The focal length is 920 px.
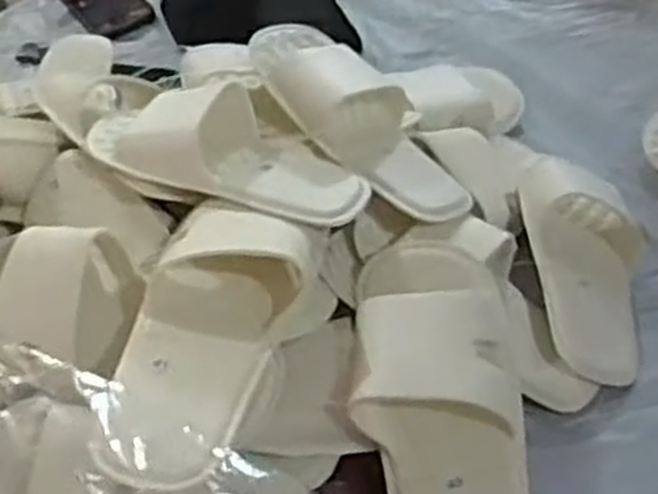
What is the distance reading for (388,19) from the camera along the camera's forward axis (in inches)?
39.86

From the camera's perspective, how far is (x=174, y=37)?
1.009 meters

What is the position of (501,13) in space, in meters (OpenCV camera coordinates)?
(0.191, -0.258, 1.005)

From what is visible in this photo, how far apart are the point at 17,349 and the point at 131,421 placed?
13.1 centimetres

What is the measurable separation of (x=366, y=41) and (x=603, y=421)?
1.672ft

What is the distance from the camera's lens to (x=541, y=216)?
29.73 inches

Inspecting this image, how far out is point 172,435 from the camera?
1.829 ft

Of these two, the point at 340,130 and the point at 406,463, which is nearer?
the point at 406,463

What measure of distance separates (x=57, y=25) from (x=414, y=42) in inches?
16.38

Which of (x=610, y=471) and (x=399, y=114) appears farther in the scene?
(x=399, y=114)

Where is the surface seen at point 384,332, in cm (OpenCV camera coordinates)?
(3.9, 5.9, 63.7)

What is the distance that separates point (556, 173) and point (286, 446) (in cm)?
32.1

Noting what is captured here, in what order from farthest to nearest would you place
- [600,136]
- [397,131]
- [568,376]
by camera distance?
[600,136]
[397,131]
[568,376]

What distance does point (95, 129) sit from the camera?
2.403 feet

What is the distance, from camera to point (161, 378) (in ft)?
1.945

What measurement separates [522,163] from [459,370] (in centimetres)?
22.7

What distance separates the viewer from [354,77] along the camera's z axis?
0.769 m

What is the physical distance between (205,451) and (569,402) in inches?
11.00

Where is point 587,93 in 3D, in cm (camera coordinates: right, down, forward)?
(24.9, -14.7, 87.1)

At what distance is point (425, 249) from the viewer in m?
0.687

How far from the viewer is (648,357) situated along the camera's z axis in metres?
0.706

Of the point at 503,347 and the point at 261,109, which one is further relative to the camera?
the point at 261,109

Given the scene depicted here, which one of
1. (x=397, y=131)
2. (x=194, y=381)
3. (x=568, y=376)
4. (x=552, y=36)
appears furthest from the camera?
(x=552, y=36)
